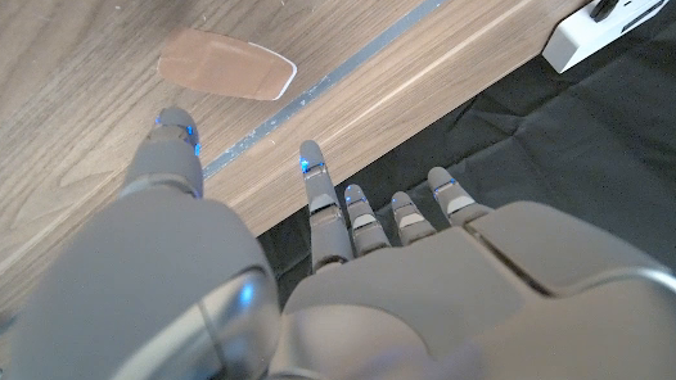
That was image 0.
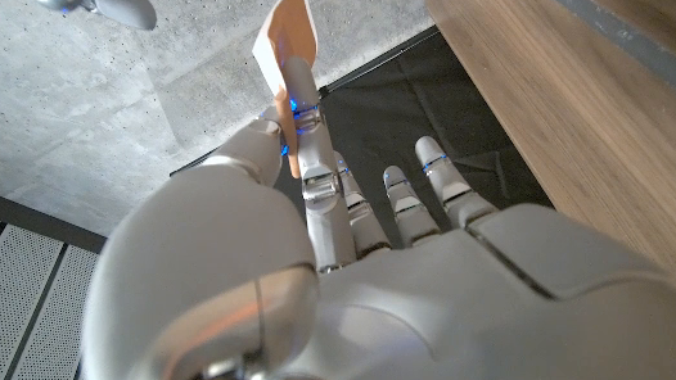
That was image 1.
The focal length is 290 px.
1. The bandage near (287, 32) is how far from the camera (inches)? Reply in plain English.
The distance between the camera and the bandage near (287, 32) comes out to 4.9 inches.
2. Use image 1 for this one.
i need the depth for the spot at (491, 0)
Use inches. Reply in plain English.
Seen from the camera, the spot at (491, 0) lies at a depth of 15.2 inches.
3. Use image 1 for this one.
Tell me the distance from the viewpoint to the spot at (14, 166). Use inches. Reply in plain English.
The spot at (14, 166) sits 35.7 inches from the camera.
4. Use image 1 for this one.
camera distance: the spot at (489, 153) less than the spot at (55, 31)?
yes
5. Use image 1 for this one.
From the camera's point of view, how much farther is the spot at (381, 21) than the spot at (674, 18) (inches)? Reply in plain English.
Taking the spot at (674, 18) as the reference, the spot at (381, 21) is farther away by 22.0 inches.
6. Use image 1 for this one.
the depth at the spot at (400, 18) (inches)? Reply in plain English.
Relative to the camera, the spot at (400, 18) sits at a depth of 29.0 inches.
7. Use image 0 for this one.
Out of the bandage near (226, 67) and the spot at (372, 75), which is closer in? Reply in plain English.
Comparing the bandage near (226, 67) with the spot at (372, 75), the nearer to the camera is the bandage near (226, 67).
